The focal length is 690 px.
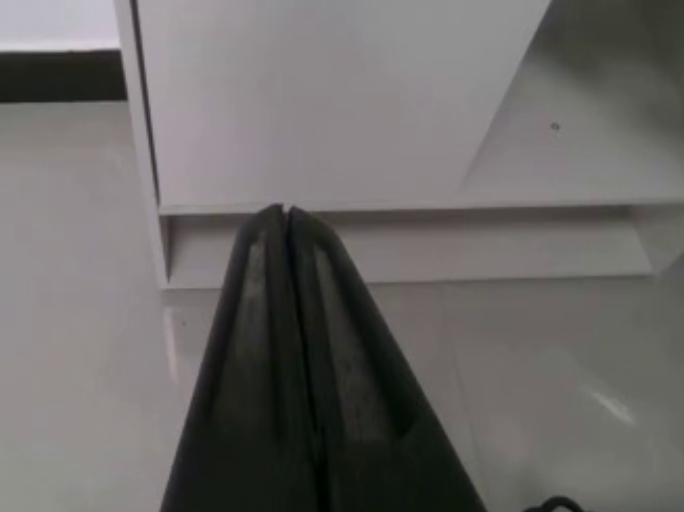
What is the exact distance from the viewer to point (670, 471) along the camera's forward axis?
25.43 inches

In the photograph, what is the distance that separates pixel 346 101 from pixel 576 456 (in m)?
0.385

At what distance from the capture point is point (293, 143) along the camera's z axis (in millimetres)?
494

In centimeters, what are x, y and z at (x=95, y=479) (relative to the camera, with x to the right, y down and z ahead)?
(-20.8, 18.9, 54.9)

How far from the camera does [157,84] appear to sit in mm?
424

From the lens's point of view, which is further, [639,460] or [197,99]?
[639,460]

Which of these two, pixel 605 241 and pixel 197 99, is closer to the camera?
pixel 197 99

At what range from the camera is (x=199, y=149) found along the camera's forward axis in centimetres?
48.2

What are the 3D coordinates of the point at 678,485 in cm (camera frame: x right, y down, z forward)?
(28.5, 19.9, 64.0)

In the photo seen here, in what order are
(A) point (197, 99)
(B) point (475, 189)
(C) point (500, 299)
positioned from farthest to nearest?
(C) point (500, 299), (B) point (475, 189), (A) point (197, 99)

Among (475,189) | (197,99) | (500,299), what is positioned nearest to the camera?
(197,99)

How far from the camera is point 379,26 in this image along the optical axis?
0.419m

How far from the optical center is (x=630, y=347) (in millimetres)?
708

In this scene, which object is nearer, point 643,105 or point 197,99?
point 197,99

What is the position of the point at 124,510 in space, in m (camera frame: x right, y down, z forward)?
(-0.179, 0.211, 0.540)

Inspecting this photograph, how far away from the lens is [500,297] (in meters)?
0.715

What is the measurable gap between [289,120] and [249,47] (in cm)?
7.1

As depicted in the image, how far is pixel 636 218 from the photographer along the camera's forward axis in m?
0.735

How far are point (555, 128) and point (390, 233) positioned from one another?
0.176 m

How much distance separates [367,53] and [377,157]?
0.341 ft

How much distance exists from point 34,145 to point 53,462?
35.5 centimetres

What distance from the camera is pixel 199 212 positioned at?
1.771 feet

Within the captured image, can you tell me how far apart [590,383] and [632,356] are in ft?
0.185
